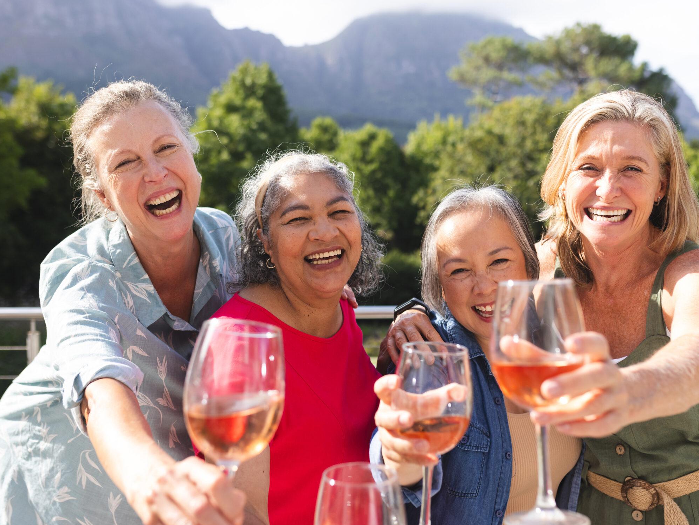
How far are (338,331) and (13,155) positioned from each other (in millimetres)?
20330

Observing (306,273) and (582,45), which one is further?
(582,45)

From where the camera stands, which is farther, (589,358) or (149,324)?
(149,324)

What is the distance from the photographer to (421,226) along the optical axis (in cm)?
3308

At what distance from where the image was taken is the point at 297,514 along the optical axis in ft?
6.34

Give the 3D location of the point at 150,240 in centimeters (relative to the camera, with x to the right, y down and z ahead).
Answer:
(-63, -7, 219)

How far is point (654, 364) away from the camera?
1248mm

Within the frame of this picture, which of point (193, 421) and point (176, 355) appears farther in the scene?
point (176, 355)

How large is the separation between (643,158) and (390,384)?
3.99 feet

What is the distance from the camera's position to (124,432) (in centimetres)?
125

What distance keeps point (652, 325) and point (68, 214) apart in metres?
24.9

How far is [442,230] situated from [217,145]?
1062 inches

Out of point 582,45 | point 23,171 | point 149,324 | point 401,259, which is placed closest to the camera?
point 149,324

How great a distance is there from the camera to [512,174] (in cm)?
2389

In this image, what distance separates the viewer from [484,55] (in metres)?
68.7

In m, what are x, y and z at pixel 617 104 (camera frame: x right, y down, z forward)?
(0.83, -0.49, 2.08)

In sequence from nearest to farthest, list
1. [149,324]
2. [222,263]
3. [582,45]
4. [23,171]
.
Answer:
[149,324]
[222,263]
[23,171]
[582,45]

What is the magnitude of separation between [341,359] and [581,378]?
4.03ft

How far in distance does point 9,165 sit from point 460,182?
19.4m

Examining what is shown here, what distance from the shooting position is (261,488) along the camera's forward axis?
70.3 inches

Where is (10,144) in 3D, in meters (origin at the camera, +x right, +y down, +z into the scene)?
(-9.65, -3.35, 19.91)

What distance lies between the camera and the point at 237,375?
110cm

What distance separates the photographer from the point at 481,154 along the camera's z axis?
25.3m
